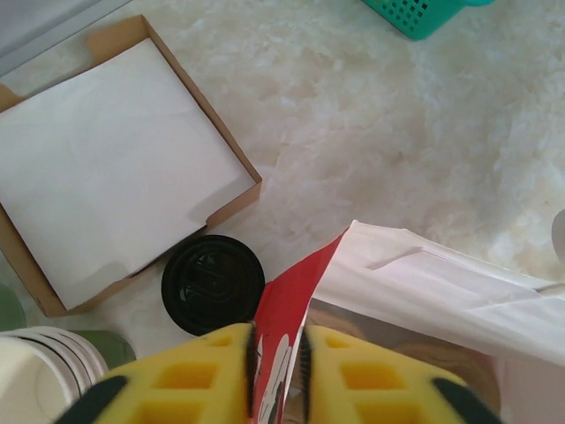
Prompt: Compared with the cardboard box @ (112, 40), is the black round lid @ (213, 286) down or up in the picture?
Response: Down.

Prompt: Would the fingertips undershoot the cardboard box @ (112, 40) if the gripper advanced 20 cm?
Response: Yep.

Prompt: As the image shows it, is the black round lid @ (213, 286) left or right of the cardboard box @ (112, 40)?
Response: Right.

Prompt: Would going 40 cm forward leave the gripper's fingertips short of the black round lid @ (213, 286)?
Response: Nope.

